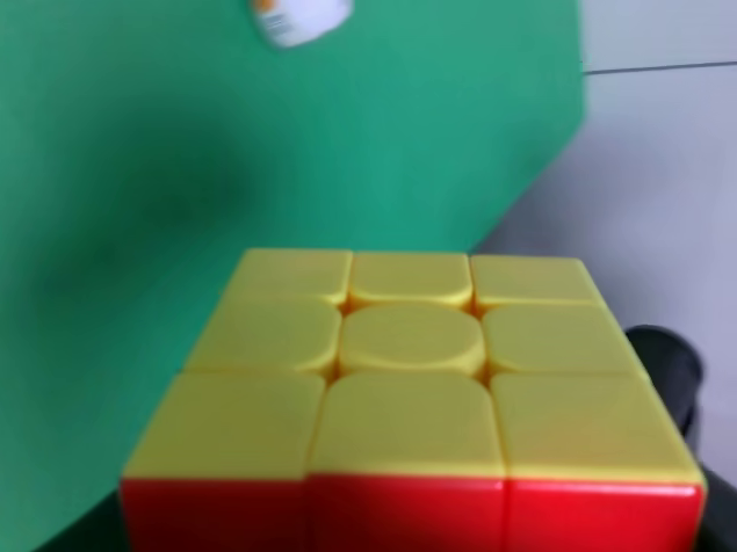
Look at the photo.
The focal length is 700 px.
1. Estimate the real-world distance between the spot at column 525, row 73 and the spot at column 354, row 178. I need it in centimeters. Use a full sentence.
In the real scene, the spot at column 525, row 73 and the spot at column 354, row 178 are separated by 20.5cm, point to point.
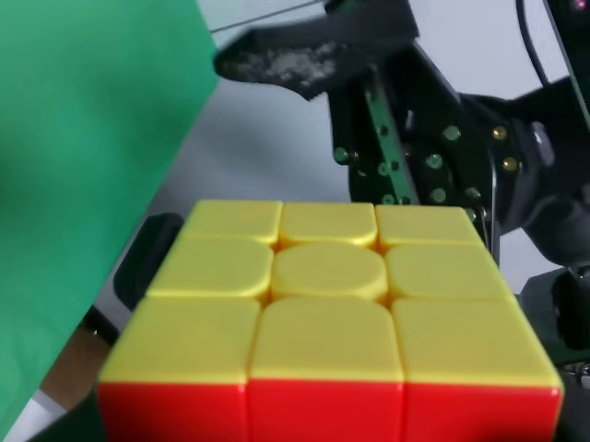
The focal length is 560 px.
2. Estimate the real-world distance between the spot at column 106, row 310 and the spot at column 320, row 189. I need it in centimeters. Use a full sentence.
In the real scene, the spot at column 106, row 310 and the spot at column 320, row 189 are separated by 51.9cm, point to point.
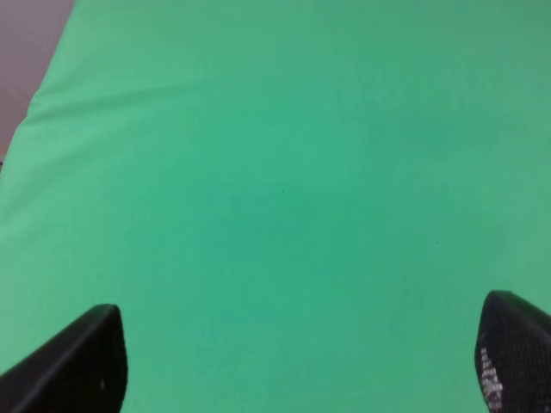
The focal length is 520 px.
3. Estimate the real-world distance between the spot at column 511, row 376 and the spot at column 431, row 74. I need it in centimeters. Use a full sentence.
In the real scene, the spot at column 511, row 376 and the spot at column 431, row 74 are separated by 40.8cm, point to point.
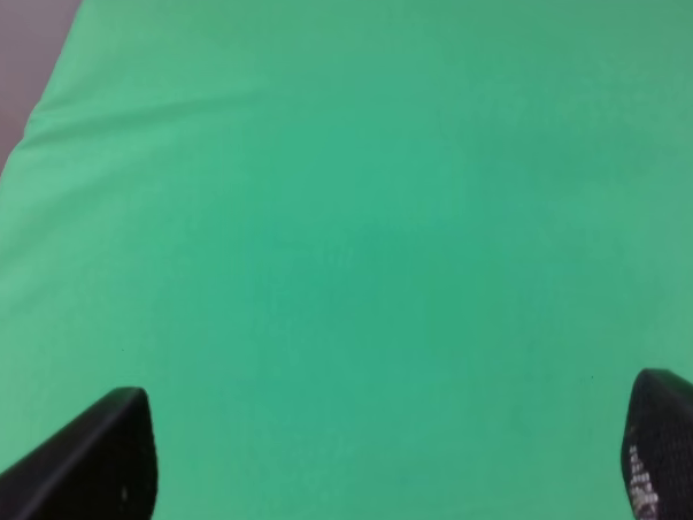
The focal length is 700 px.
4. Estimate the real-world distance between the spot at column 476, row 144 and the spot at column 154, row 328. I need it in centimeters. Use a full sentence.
In the real scene, the spot at column 476, row 144 and the spot at column 154, row 328 are separated by 22.5cm, point to point.
